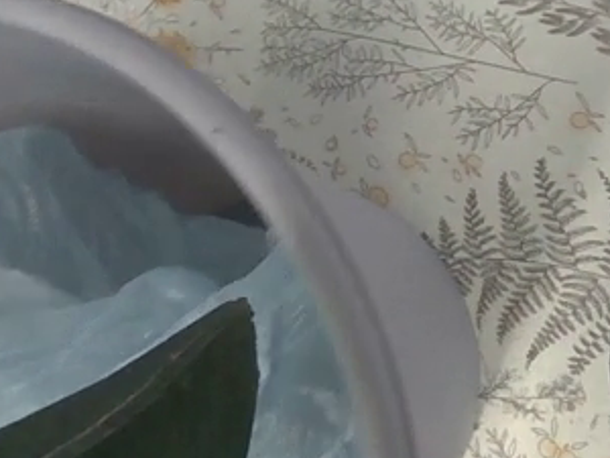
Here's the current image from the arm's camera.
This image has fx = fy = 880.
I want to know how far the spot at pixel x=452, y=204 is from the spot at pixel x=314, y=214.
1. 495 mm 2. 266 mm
2
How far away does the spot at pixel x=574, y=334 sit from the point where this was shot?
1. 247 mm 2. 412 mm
2
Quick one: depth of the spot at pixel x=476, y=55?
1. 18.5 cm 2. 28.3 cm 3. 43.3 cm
3
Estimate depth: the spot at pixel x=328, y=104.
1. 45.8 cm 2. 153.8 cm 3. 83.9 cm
1
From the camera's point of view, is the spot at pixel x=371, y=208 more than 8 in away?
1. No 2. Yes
2
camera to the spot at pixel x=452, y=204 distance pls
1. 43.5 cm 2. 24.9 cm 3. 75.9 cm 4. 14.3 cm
1
